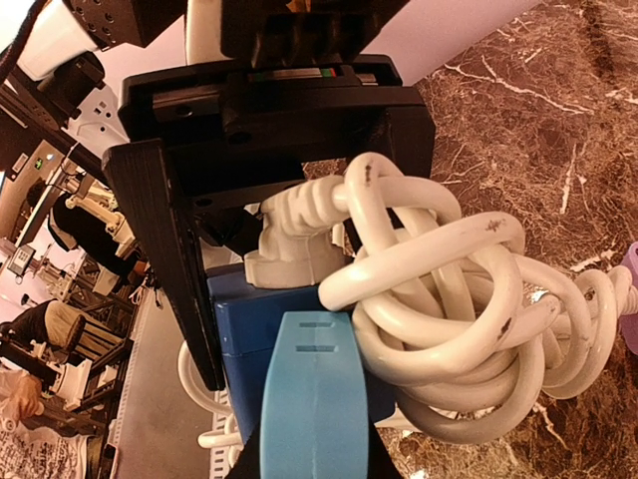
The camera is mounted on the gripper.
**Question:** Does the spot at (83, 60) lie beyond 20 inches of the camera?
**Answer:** Nope.

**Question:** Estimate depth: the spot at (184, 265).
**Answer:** 0.091 metres.

